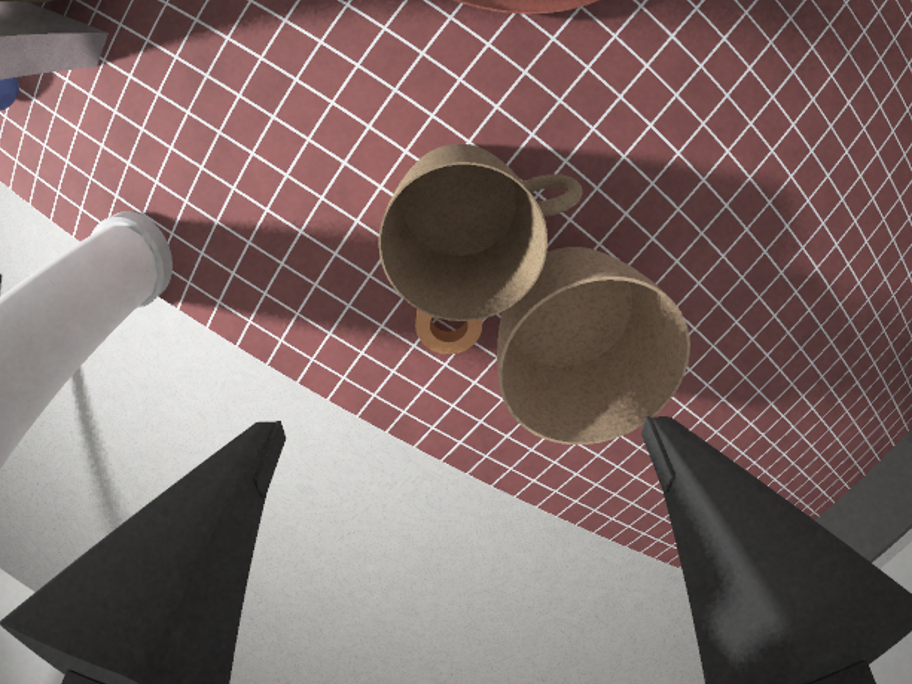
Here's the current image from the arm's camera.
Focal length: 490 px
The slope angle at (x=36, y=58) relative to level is 90°.
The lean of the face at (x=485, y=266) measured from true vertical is 3°.
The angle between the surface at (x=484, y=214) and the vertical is 90°.
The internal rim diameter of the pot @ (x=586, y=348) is 0.14 meters.
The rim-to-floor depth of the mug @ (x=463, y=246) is 0.10 meters.
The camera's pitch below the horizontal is 59°.
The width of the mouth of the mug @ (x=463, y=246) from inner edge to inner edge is 0.10 meters.
